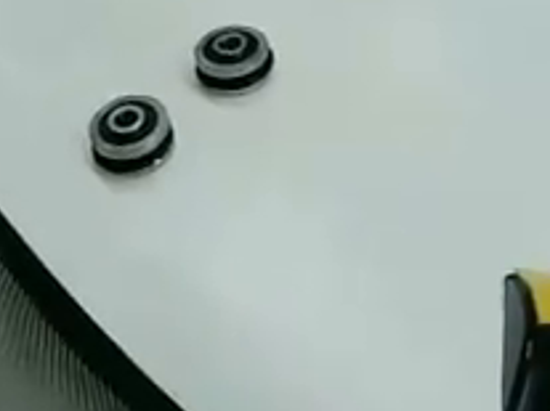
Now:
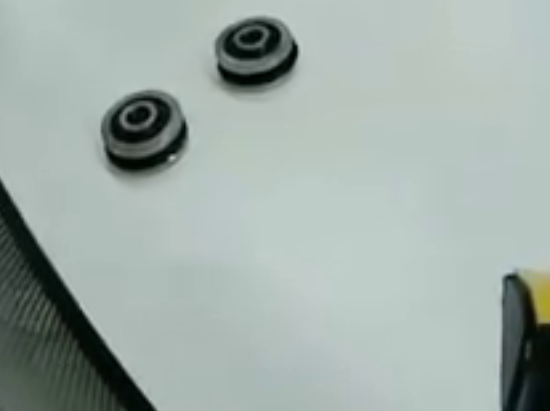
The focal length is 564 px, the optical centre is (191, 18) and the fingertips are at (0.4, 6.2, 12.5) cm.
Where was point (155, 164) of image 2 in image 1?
[142, 166]
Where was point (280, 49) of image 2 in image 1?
[257, 55]
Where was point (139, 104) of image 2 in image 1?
[126, 108]
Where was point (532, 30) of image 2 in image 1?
[491, 39]
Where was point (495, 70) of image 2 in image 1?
[459, 75]
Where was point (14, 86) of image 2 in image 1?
out of view
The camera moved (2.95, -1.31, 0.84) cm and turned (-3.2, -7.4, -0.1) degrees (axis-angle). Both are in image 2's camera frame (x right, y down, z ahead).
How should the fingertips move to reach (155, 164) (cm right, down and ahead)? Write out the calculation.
Same point in image 1: (142, 166)
Lens distortion: small
Corrected for the turn = (142, 166) rotated by (3.2, 7.4, 0.1) degrees = (215, 132)
Disparity in x = 215 - 155 = 60 px
Pixels from centre = 215 - 191 = 24 px
Depth = (focal length * move right - pixels from centre * move ahead) / disparity = (564 * 2.95 - 24 * 0.84) / 60 = (1663.8 - 20.16) / 60 = 1643.64 / 60 = 27.4 cm
Right of the camera = (x - centre x) * depth / focal length = (155 - 191) * 27.4 / 564 = -1.7 cm
Down from the camera = (y - centre y) * depth / focal length = (164 - 18) * 27.4 / 564 = 7.1 cm
Offset = (right, down, depth) - fingertips = (-1.7, 7.1, 27.4) - (0.4, 6.2, 12.5) = (-2.1, 0.9, 14.9) cm
Between the fingers? no
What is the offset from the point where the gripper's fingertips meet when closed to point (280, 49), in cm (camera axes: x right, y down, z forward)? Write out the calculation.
Same point in image 1: (257, 55)
Lens distortion: small
Corrected for the turn = (257, 55) rotated by (3.2, 7.4, 0.1) degrees = (332, 24)
Disparity in x = 332 - 280 = 52 px
Pixels from centre = 332 - 191 = 141 px
Depth = (focal length * move right - pixels from centre * move ahead) / disparity = (564 * 2.95 - 141 * 0.84) / 52 = (1663.8 - 118.44) / 52 = 1545.36 / 52 = 29.7 cm
Right of the camera = (x - centre x) * depth / focal length = (280 - 191) * 29.7 / 564 = 4.7 cm
Down from the camera = (y - centre y) * depth / focal length = (49 - 18) * 29.7 / 564 = 1.6 cm
Offset = (right, down, depth) - fingertips = (4.7, 1.6, 29.7) - (0.4, 6.2, 12.5) = (4.3, -4.6, 17.2) cm
Between the fingers? no
